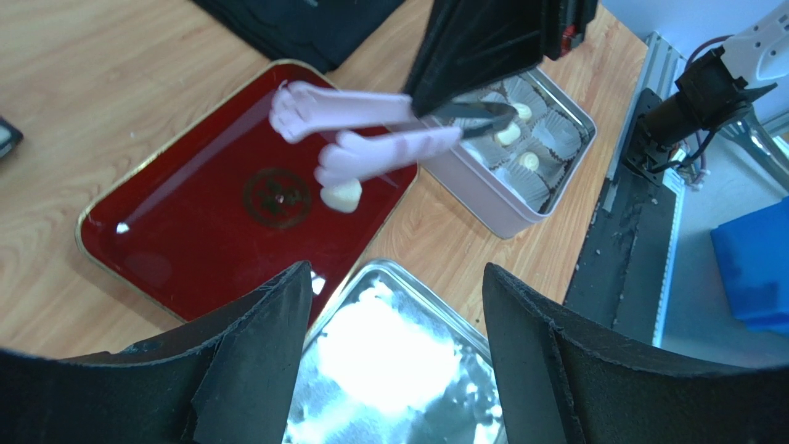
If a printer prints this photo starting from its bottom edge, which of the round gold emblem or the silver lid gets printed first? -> the silver lid
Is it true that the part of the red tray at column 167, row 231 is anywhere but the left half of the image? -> no
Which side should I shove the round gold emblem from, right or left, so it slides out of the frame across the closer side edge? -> right
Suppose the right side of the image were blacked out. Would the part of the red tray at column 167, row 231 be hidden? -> no
